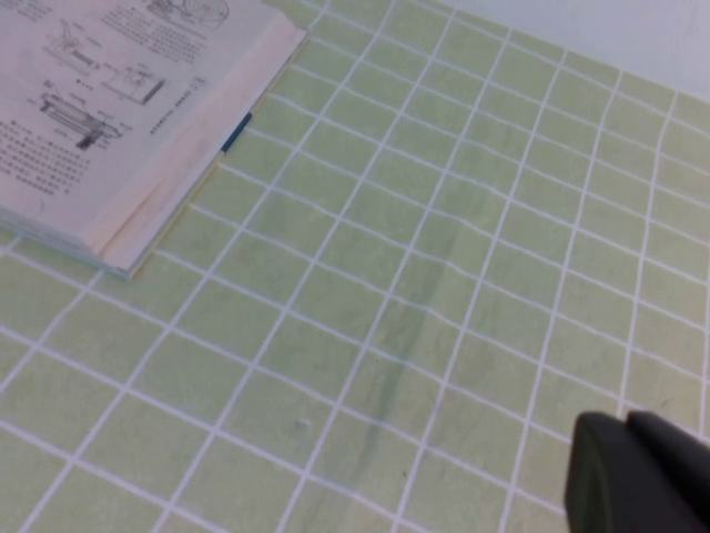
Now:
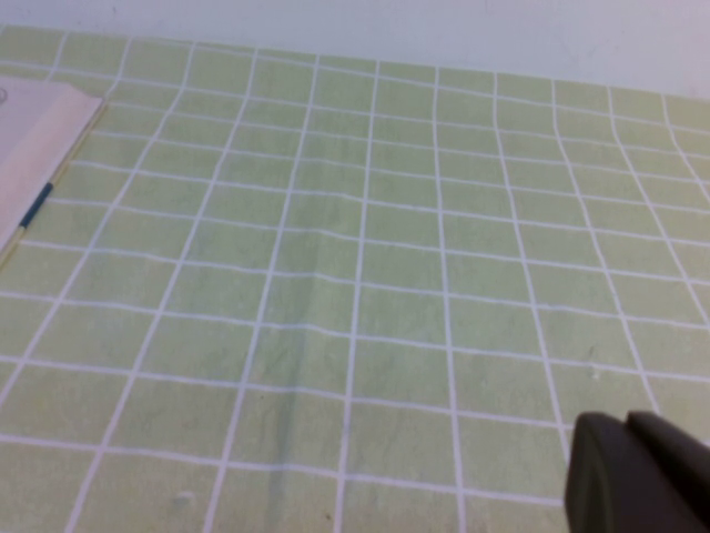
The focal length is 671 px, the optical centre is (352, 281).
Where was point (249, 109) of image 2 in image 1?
[431, 73]
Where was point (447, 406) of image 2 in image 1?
[523, 415]
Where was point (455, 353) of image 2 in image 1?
[544, 370]
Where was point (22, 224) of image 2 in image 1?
[223, 149]
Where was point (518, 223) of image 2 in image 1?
[644, 260]
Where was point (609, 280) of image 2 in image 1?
[706, 341]
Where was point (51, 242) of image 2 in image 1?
[243, 171]
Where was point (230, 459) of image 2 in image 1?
[342, 403]
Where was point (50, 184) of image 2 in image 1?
[250, 114]
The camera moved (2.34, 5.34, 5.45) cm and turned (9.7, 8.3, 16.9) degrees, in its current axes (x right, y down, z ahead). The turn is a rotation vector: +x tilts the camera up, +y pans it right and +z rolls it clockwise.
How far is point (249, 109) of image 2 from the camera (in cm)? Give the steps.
In image 1: (431, 73)
Lens distortion: small
Corrected for the turn = (431, 73) rotated by (-9.7, -8.3, -16.9) degrees = (288, 192)
Disparity in y = 192 - 109 = 83 px
Pixels from centre = 192 - 281 = -89 px
Depth = (focal length * move down - pixels from centre * move ahead) / disparity = (671 * 5.34 - (-89) * 5.45) / 83 = (3583.14 - (-485.05)) / 83 = 4068.19 / 83 = 49.0 cm
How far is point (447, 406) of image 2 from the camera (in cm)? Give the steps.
In image 1: (523, 415)
Lens distortion: small
Corrected for the turn = (523, 415) rotated by (-9.7, -8.3, -16.9) degrees = (477, 488)
Disparity in y = 488 - 406 = 82 px
Pixels from centre = 488 - 281 = 207 px
Depth = (focal length * move down - pixels from centre * move ahead) / disparity = (671 * 5.34 - 207 * 5.45) / 82 = (3583.14 - 1128.15) / 82 = 2454.99 / 82 = 29.9 cm
